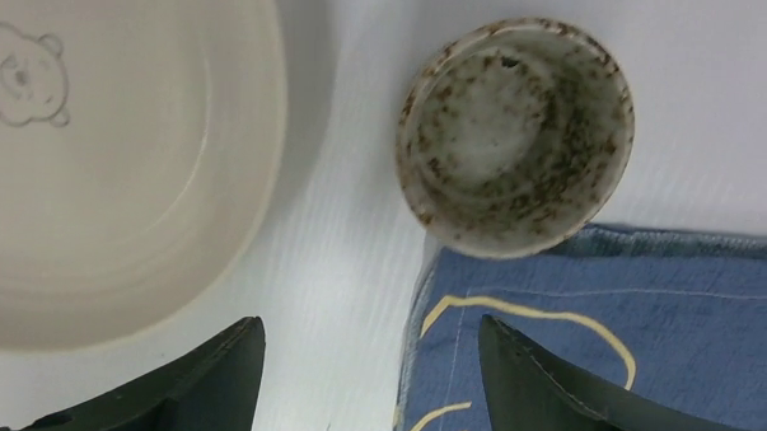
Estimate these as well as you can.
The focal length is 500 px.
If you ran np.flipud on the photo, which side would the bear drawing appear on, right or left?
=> left
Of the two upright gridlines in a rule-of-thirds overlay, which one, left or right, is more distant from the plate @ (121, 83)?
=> right
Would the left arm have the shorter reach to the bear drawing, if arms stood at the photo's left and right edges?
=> yes
